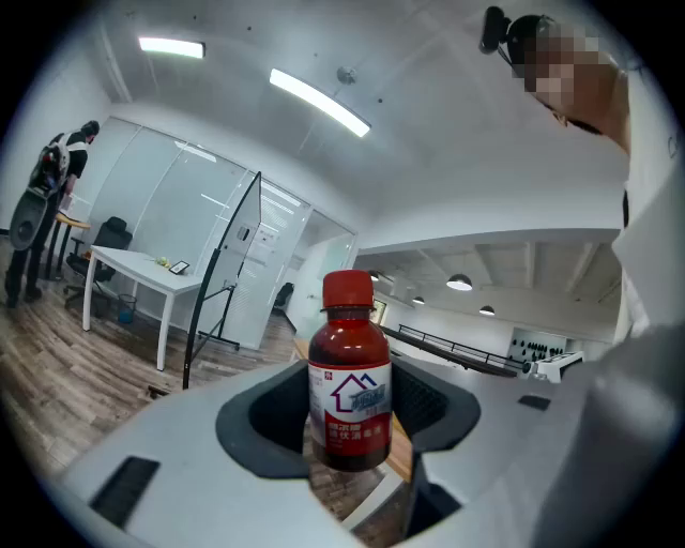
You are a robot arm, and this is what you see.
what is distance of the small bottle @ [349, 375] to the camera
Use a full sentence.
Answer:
The small bottle @ [349, 375] lies at roughly 0.07 metres from the camera.
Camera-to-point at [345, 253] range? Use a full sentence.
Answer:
The point at [345, 253] is at a depth of 2.97 metres.
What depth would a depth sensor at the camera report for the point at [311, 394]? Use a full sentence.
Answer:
The distance between the lens and the point at [311, 394] is 0.08 metres.
